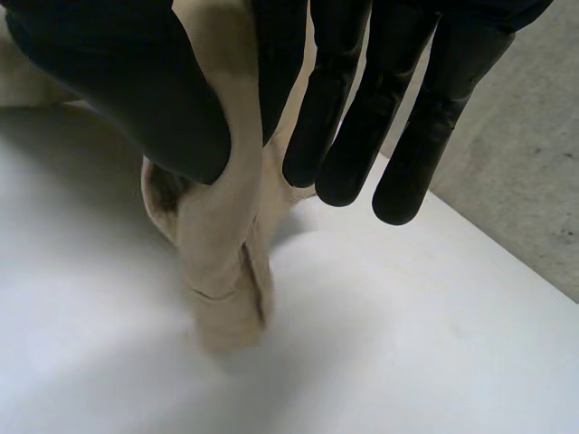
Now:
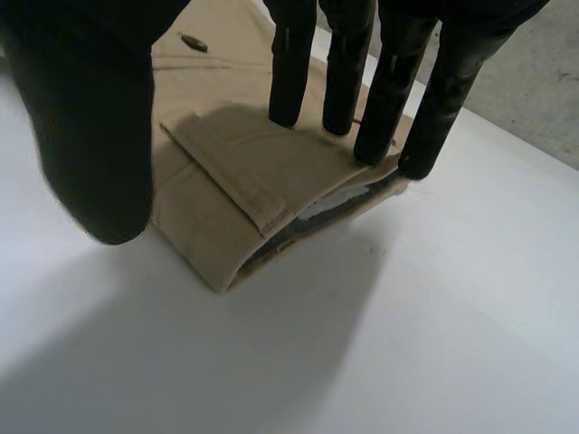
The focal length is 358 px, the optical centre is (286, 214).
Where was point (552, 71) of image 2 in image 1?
out of view
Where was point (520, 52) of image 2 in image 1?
out of view
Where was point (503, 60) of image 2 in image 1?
out of view
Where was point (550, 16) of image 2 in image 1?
out of view
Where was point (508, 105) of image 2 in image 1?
out of view
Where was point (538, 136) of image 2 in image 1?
out of view
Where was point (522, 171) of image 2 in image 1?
out of view
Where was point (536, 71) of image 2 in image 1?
out of view
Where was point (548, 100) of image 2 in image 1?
out of view
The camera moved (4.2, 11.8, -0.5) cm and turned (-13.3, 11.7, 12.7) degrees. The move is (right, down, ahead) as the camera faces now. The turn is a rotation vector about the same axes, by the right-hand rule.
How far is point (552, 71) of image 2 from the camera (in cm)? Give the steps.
Match in image 1: out of view, so can't triangulate
Estimated depth ≈ 54.1 cm
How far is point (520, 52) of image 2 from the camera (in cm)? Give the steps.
Match in image 1: out of view, so can't triangulate
Estimated depth ≈ 54.9 cm
